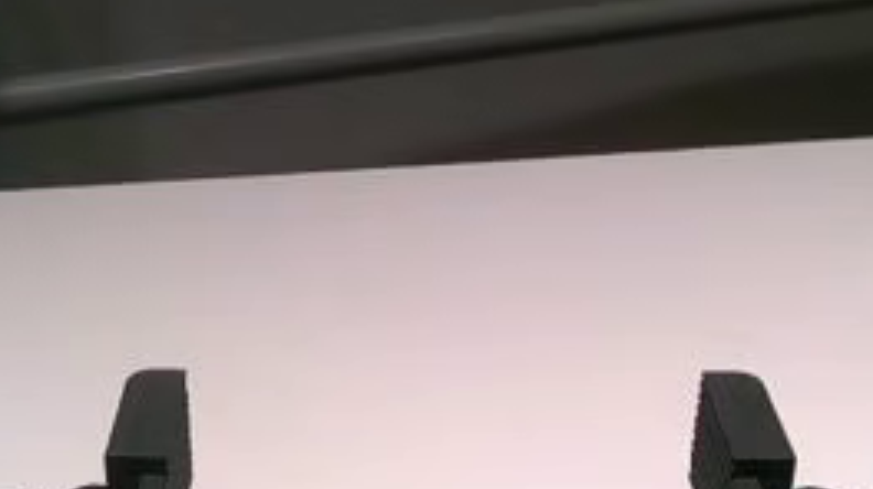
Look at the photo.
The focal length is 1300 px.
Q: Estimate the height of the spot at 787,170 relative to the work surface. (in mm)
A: 0 millimetres.
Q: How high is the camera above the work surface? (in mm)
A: 197 millimetres.
